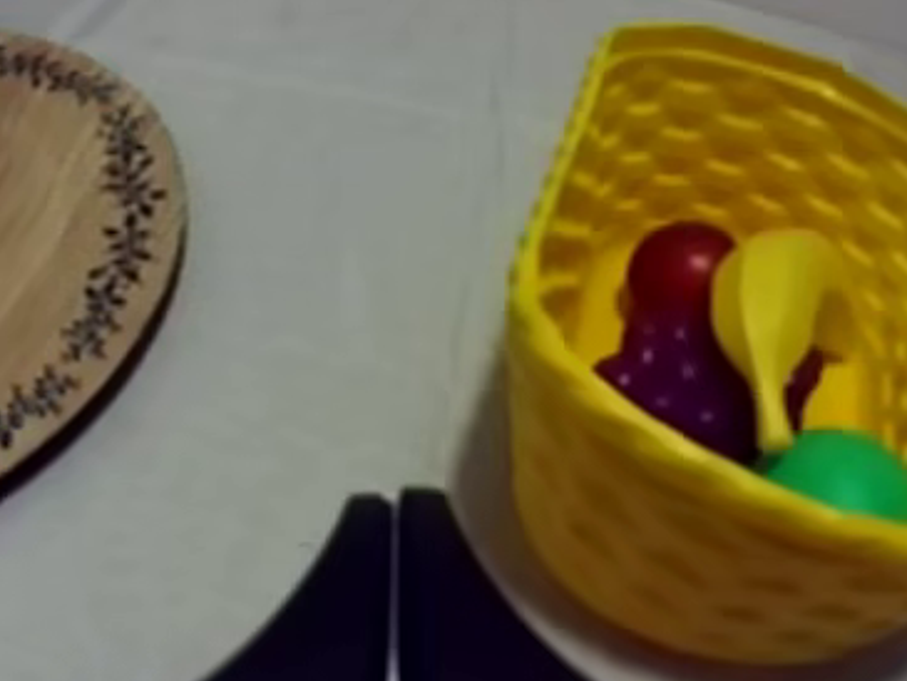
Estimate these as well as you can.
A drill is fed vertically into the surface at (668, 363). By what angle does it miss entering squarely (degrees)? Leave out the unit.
25
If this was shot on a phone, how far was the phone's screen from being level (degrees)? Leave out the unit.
42
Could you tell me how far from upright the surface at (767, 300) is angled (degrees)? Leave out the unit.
79
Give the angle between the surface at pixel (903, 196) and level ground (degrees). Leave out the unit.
83
